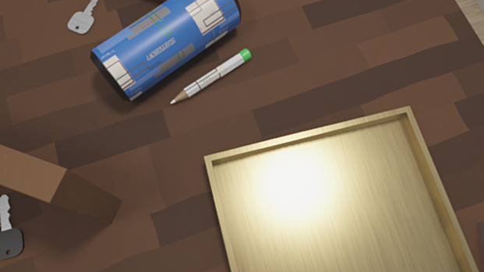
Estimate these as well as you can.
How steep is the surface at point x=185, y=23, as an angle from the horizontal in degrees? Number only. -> 29
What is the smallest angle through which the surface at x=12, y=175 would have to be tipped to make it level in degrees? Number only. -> 0
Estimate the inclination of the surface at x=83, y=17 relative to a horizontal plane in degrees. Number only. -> 1
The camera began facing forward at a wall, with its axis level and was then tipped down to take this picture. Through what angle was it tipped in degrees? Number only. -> 71
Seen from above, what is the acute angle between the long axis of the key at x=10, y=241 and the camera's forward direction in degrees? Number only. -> 16
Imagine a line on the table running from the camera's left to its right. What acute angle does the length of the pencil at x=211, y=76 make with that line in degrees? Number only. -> 36
